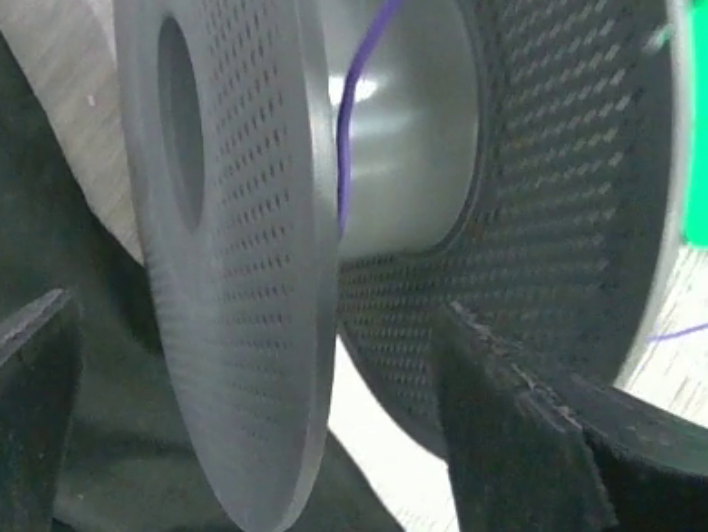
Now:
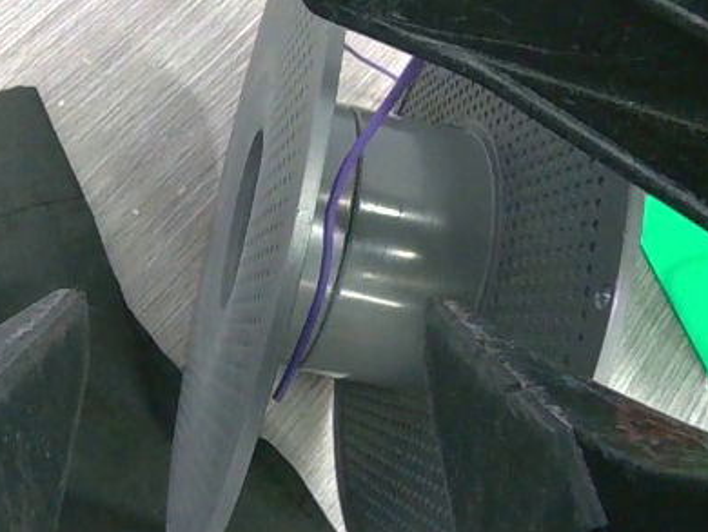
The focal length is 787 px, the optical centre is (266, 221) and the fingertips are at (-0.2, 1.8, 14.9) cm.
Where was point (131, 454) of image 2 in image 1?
[109, 370]
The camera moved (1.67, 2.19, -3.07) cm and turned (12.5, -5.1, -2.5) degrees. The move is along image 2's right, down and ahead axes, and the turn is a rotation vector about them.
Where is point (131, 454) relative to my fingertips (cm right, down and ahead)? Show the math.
Match in image 1: (109, 370)
Lens distortion: small
Corrected for the turn = (109, 370) rotated by (-12.5, 5.1, 2.5) degrees = (162, 549)
Shift in y = 549 - 454 = 95 px
Pixels from centre = 549 - 221 = 328 px
Depth = (focal length · move down - pixels from centre · move ahead) / shift = (787 · 2.19 - 328 · (-3.07)) / 95 = (1723.53 - (-1006.96)) / 95 = 2730.49 / 95 = 28.7 cm
Right of the camera = (x - centre x) · depth / focal length = (131 - 266) · 28.7 / 787 = -4.9 cm
Down from the camera = (y - centre y) · depth / focal length = (454 - 221) · 28.7 / 787 = 8.5 cm
From the fingertips = (right, down, depth) - fingertips = (-4.9, 8.5, 28.7) - (-0.2, 1.8, 14.9) = (-4.7, 6.7, 13.8) cm
Between the fingers? no
